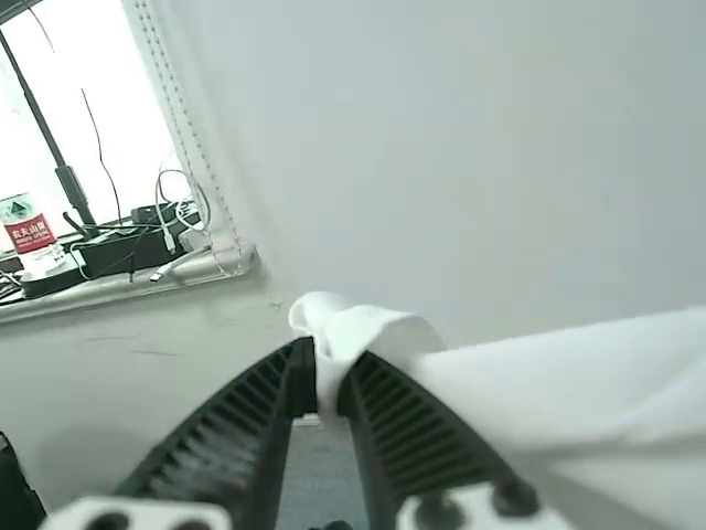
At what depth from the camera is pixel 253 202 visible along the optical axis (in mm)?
583

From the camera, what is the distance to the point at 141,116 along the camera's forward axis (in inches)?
27.47

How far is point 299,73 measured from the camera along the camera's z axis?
1.704 ft

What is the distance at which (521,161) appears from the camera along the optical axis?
0.492 meters

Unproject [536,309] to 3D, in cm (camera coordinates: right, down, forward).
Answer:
(20.8, 5.2, 53.7)

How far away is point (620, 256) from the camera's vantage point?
0.496 m

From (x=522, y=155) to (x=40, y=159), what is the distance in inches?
27.65

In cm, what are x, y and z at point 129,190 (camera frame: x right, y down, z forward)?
(-31.5, -10.5, 74.6)

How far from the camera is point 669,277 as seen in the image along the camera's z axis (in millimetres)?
491

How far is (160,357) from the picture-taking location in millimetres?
702

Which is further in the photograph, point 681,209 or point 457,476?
point 681,209

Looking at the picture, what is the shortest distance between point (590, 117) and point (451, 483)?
46.9cm

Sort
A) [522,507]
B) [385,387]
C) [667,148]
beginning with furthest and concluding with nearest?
[667,148] → [385,387] → [522,507]

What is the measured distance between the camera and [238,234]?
1.976ft

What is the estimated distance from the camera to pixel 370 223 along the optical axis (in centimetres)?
55.3

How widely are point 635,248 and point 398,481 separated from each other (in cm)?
49.4

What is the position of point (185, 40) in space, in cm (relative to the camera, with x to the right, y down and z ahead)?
(-16.8, -23.6, 54.0)

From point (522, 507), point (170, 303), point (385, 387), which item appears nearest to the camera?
point (522, 507)

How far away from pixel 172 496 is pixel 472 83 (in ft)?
1.564

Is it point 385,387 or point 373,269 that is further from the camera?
point 373,269

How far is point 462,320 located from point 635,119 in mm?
258

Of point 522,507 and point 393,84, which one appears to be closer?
point 522,507

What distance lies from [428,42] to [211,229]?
0.321 m
